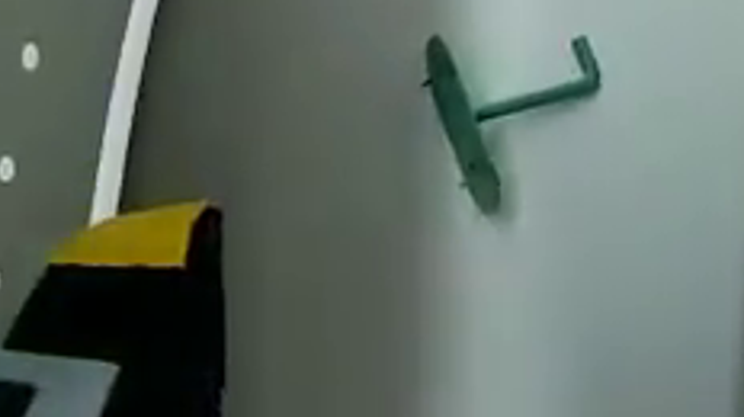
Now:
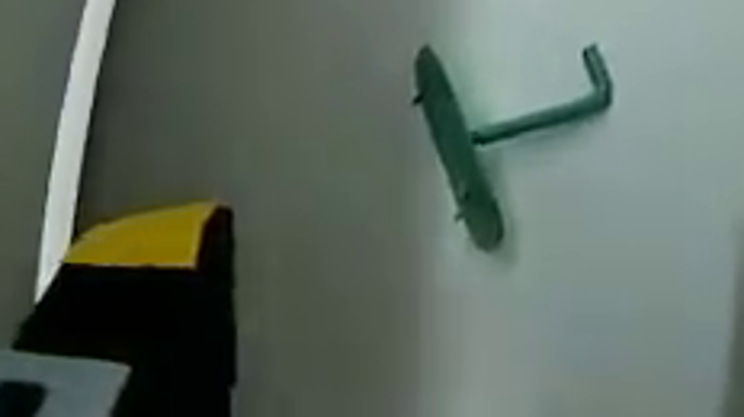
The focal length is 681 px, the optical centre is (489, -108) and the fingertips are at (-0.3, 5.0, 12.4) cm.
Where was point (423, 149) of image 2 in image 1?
[430, 127]
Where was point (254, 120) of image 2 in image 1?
[280, 108]
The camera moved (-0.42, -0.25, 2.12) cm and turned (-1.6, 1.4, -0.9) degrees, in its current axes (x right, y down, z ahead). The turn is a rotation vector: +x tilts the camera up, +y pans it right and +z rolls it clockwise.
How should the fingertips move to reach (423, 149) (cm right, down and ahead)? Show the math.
Same point in image 1: (430, 127)
Lens distortion: small
Without the rotation = (430, 127) rotated by (1.6, -1.4, 0.9) degrees = (410, 105)
Parallax in y = 105 − 149 = -44 px
Pixels from centre = 105 − (-108) = 213 px
Depth = (focal length × move down − pixels from centre × move ahead) ÷ parallax = (681 × (-0.25) − 213 × 2.12) ÷ (-44) = (-170.25 − 451.56) ÷ (-44) = -621.81 ÷ (-44) = 14.1 cm
Right of the camera ≈ -1.4 cm
Down from the camera ≈ 5.6 cm
Offset = (right, down, depth) − fingertips = (-1.4, 5.6, 14.1) − (-0.3, 5.0, 12.4) = (-1.1, 0.6, 1.7) cm
Would closing now pinch that exact spot? no
